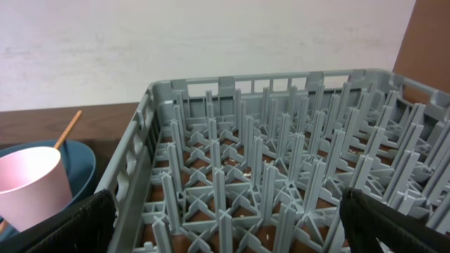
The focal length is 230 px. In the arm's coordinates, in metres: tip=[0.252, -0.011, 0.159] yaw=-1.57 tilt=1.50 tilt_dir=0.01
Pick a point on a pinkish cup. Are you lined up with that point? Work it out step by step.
Pinkish cup: pixel (35, 187)
Where the gripper would land if lowered straight down: below the picture
Error right in the picture ≈ -0.191 m
Error up in the picture ≈ 0.100 m
Picture right, in the arm's axes = (cos(yaw), sin(yaw)) = (cos(-1.57), sin(-1.57)) = (0.001, -1.000)
Picture up, in the arm's axes = (-sin(yaw), cos(yaw)) = (1.000, 0.001)
Move = error right × picture right + error up × picture up = -0.191 × (0.001, -1.000) + 0.100 × (1.000, 0.001) = (0.100, 0.191) m
Target = tip + move = (0.252, -0.011) + (0.100, 0.191) = (0.352, 0.180) m
Length of the move = √(0.100² + 0.191²) = 0.216 m
Lined up (within 0.02 m)? 0.216 ≥ 0.02, so no
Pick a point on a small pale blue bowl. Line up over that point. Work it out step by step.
Small pale blue bowl: pixel (77, 153)
Where the gripper would land if lowered straight down: below the picture
Error right in the picture ≈ -0.234 m
Error up in the picture ≈ 0.220 m
Picture right, in the arm's axes = (cos(yaw), sin(yaw)) = (cos(-1.57), sin(-1.57)) = (0.001, -1.000)
Picture up, in the arm's axes = (-sin(yaw), cos(yaw)) = (1.000, 0.001)
Move = error right × picture right + error up × picture up = -0.234 × (0.001, -1.000) + 0.220 × (1.000, 0.001) = (0.220, 0.234) m
Target = tip + move = (0.252, -0.011) + (0.220, 0.234) = (0.472, 0.223) m
Length of the move = √(0.220² + 0.234²) = 0.321 m
Lined up before the move (within 0.02 m)? 0.321 ≥ 0.02, so no
